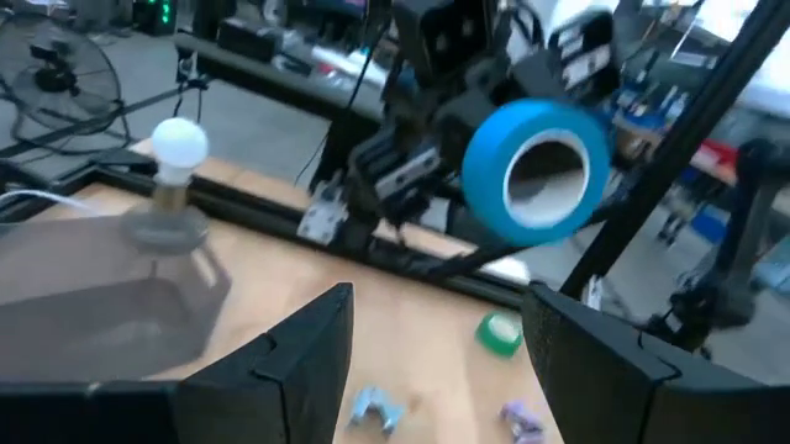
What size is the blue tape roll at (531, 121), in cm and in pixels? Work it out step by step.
Real size ≈ 6.1 cm
Opposite edges: (512, 243), (555, 104)
Apparent size = √((555 − 512)² + (243 − 104)²) = 145 px
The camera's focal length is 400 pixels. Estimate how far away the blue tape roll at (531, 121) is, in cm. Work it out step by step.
Depth = focal length × real size ÷ apparent size = 400 × 6.1 ÷ 145 = 16.8 cm
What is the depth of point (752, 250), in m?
0.640
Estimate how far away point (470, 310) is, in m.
0.604
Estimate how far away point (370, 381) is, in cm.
42.4
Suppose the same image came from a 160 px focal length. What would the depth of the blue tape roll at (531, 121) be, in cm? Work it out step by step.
Depth = focal length × real size ÷ apparent size = 160 × 6.1 ÷ 145 = 6.7 cm
